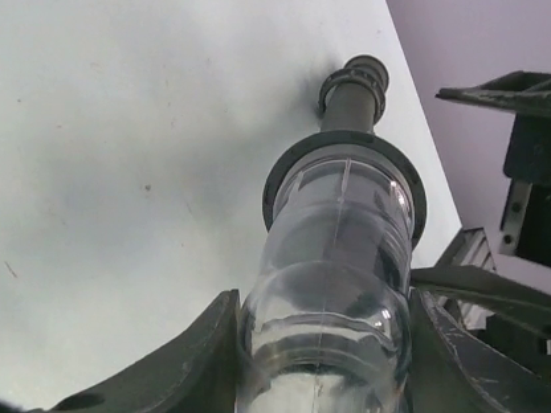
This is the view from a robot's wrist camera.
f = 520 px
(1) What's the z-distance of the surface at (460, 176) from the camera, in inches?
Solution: 33.5 in.
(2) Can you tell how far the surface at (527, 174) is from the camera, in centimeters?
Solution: 27.0 cm.
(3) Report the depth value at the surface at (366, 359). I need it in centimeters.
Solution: 11.6 cm.
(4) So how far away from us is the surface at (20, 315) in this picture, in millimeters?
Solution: 287 mm.
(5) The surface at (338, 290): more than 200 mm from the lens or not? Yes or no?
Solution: No.
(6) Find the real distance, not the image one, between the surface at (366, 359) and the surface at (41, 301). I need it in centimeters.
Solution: 23.5 cm.
